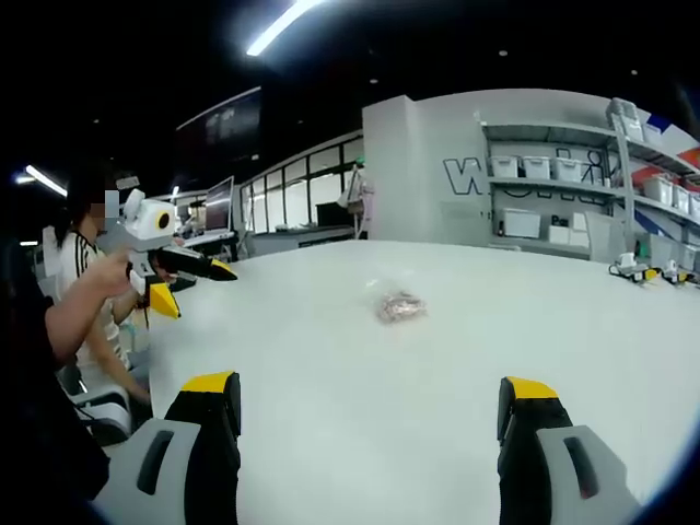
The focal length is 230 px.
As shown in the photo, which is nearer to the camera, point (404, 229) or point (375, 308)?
point (375, 308)

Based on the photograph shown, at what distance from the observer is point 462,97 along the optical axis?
2111 millimetres

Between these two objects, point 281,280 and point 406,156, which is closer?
point 281,280

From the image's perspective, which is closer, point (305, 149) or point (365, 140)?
point (365, 140)

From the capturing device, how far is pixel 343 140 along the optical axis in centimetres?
368.8

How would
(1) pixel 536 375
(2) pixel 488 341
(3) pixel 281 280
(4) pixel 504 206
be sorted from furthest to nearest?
(4) pixel 504 206 > (3) pixel 281 280 > (2) pixel 488 341 > (1) pixel 536 375

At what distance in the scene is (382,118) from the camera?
2.559m

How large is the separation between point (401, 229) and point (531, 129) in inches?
78.78

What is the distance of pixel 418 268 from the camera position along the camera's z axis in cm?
64.9

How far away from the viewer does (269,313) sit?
0.367m

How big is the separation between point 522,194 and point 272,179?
5.127 metres

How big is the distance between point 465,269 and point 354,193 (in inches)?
98.13

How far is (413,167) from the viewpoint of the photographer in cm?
256.0

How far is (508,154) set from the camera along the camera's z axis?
79.99 inches

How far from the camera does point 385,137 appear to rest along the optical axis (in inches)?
103.49

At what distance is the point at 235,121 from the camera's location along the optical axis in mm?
704

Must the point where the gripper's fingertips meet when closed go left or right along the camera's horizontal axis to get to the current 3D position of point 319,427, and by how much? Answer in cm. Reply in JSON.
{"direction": "left", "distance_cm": 4.5}

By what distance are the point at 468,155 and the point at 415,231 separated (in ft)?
3.926

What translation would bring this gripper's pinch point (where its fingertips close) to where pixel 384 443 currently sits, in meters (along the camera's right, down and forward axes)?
(0.003, 0.066, 0.002)

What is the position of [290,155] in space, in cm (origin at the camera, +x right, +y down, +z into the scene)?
(-157.8, -249.4, 431.7)

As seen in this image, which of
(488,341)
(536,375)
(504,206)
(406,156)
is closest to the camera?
(536,375)

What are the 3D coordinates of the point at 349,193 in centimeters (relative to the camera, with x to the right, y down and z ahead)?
(-18.8, -102.0, 285.0)

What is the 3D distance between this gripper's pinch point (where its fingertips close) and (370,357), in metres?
0.123

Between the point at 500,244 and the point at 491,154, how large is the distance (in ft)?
3.903

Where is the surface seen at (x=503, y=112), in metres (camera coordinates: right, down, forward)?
(1.663, -1.909, 1.872)

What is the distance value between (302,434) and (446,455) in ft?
0.345

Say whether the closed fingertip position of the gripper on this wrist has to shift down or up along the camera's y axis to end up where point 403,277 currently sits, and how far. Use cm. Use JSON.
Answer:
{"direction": "up", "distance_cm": 4.3}
